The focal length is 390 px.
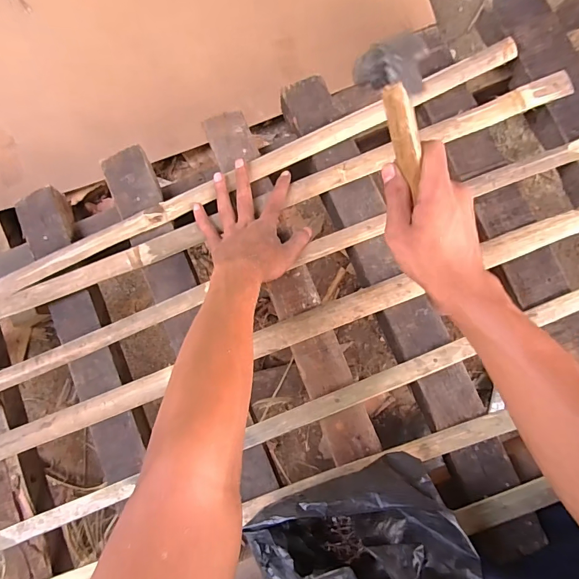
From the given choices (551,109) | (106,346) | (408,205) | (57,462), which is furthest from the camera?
(57,462)

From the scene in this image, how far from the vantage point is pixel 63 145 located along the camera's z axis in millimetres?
864

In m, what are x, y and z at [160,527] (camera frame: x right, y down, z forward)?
(-0.069, 0.128, 0.187)

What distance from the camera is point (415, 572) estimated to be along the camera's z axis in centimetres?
32.3

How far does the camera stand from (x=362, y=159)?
53.7 centimetres

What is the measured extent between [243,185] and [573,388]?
39.9 cm

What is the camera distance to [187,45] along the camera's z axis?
2.961 ft

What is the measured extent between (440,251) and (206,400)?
23.1cm

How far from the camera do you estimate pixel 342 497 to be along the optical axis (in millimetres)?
356

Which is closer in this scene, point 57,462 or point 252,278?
point 252,278

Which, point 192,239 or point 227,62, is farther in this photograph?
point 227,62

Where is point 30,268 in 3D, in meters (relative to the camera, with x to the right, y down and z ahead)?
(-0.349, -0.024, 0.504)

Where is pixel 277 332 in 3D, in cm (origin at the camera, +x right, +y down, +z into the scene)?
(-1.8, 5.7, 47.5)

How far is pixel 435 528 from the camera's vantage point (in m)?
0.36

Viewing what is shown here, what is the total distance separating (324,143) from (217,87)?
0.49 metres

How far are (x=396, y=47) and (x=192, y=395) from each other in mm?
278

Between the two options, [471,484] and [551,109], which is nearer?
[471,484]

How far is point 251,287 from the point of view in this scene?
1.235 ft

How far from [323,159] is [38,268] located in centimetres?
40.2

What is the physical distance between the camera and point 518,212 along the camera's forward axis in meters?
0.52

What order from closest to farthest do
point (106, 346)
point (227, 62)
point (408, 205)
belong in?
point (408, 205)
point (106, 346)
point (227, 62)

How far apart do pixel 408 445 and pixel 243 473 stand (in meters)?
0.20

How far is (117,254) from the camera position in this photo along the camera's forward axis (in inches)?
19.92
